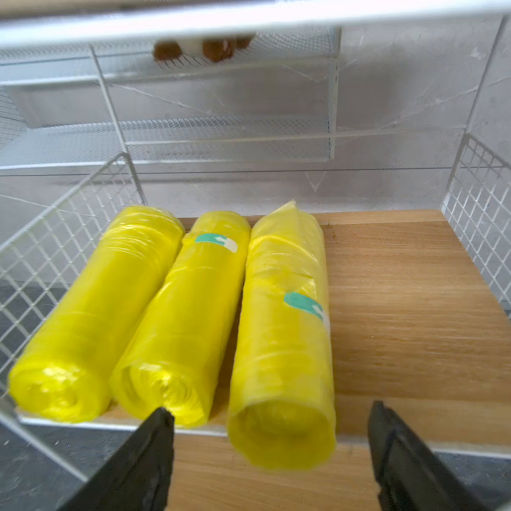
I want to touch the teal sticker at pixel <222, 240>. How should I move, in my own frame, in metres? 0.038 m to the left, 0.011 m up and 0.112 m forward to get there.
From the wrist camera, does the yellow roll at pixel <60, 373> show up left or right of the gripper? From what I can see, left.
